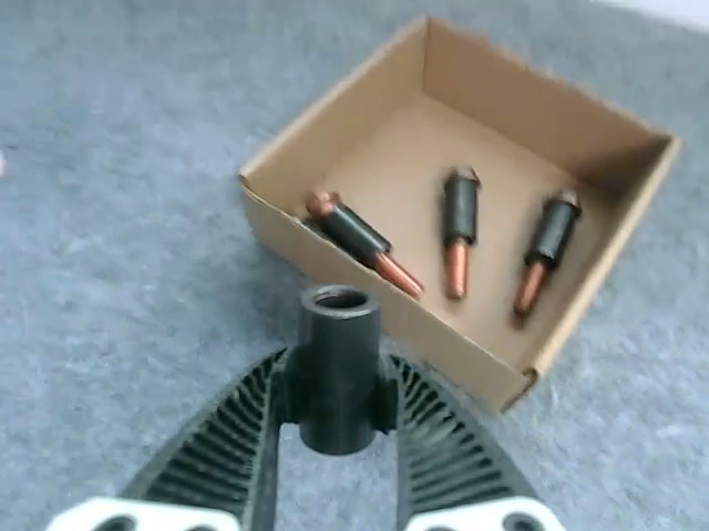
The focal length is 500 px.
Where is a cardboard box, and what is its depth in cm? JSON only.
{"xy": [439, 100], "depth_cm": 31.9}
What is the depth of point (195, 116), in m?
0.307
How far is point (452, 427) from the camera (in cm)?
9.6
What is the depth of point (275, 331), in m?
0.239
